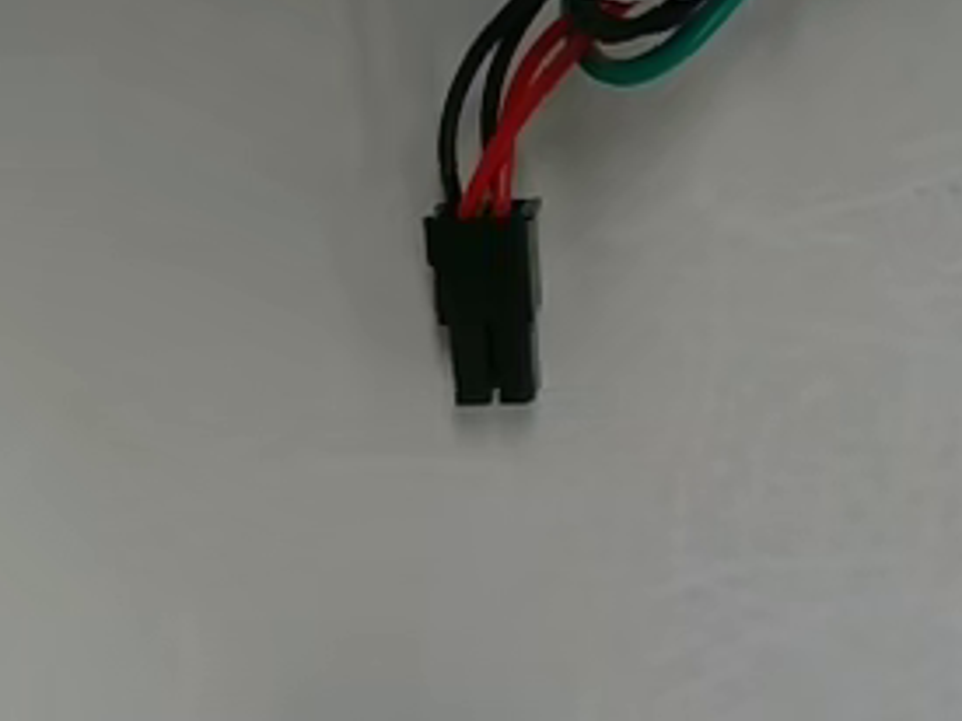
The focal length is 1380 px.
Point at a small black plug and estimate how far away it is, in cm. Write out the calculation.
Pixel: (487, 288)
Edge pixels: (482, 215), (482, 404)
Size in pixels = 404 - 215 = 189 px
True size ≈ 2.5 cm
Depth = focal length · true size / size in pixels = 1380 · 2.5 / 189 = 18.3 cm
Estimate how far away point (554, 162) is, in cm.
18.5
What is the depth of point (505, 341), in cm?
17.7
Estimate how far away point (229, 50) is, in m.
0.188
